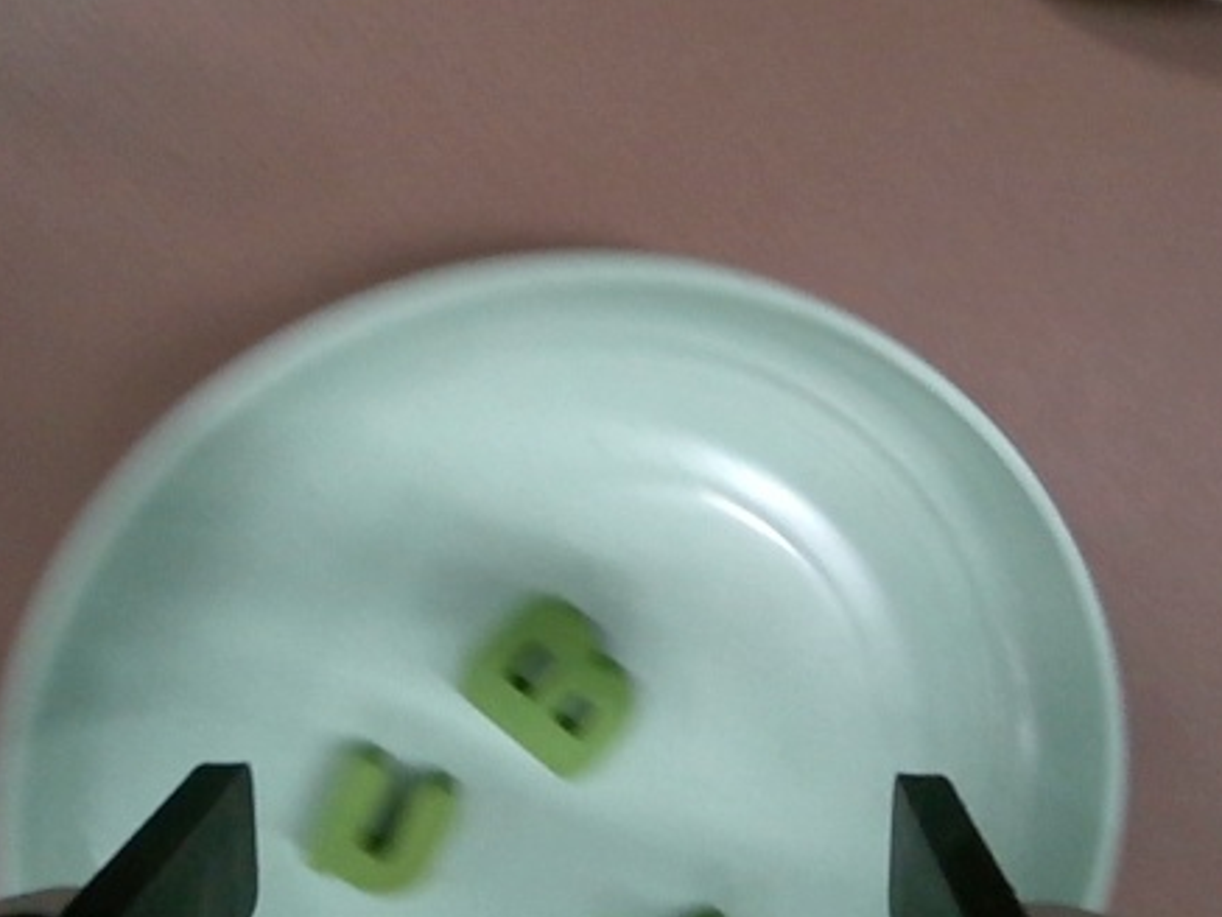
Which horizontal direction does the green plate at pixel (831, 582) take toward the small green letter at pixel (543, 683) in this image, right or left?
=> Left.
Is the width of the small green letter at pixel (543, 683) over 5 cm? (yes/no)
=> No.
